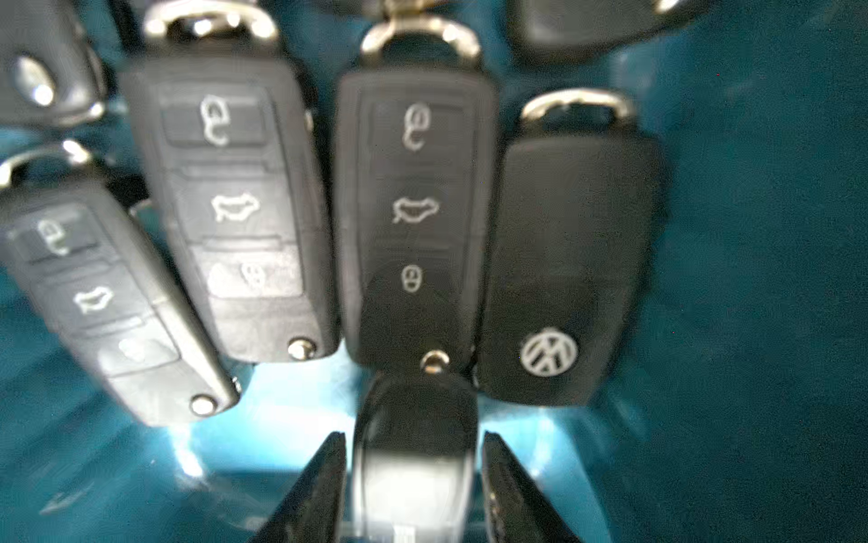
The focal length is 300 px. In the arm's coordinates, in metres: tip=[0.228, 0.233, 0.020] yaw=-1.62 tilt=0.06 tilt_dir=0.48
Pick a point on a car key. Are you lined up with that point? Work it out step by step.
Car key: at (416, 451)
Spot straight below the gripper: (419, 445)
Offset right in the image ≈ -0.001 m
Offset up in the image ≈ 0.015 m
Image right, in the arm's axes = (cos(yaw), sin(yaw)) = (cos(-1.62), sin(-1.62)) = (-0.049, -0.999)
Image up, in the arm's axes = (-sin(yaw), cos(yaw)) = (0.999, -0.049)
Move = offset right × image right + offset up × image up = -0.001 × (-0.049, -0.999) + 0.015 × (0.999, -0.049) = (0.015, 0.000) m
New position = tip + move = (0.228, 0.233) + (0.015, 0.000) = (0.243, 0.233) m
Distance to move = √(0.015² + 0.000²) = 0.015 m
Lined up (within 0.02 m)? 0.015 < 0.02, so yes
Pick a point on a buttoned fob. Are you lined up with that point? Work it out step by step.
Buttoned fob: at (414, 211)
Spot straight below the gripper: (419, 445)
Offset right in the image ≈ -0.001 m
Offset up in the image ≈ 0.071 m
Image right, in the arm's axes = (cos(yaw), sin(yaw)) = (cos(-1.62), sin(-1.62)) = (-0.049, -0.999)
Image up, in the arm's axes = (-sin(yaw), cos(yaw)) = (0.999, -0.049)
Move = offset right × image right + offset up × image up = -0.001 × (-0.049, -0.999) + 0.071 × (0.999, -0.049) = (0.071, -0.002) m
New position = tip + move = (0.228, 0.233) + (0.071, -0.002) = (0.299, 0.231) m
Distance to move = √(0.071² + (-0.002)²) = 0.071 m
Lined up (within 0.02 m)? 0.071 ≥ 0.02, so no
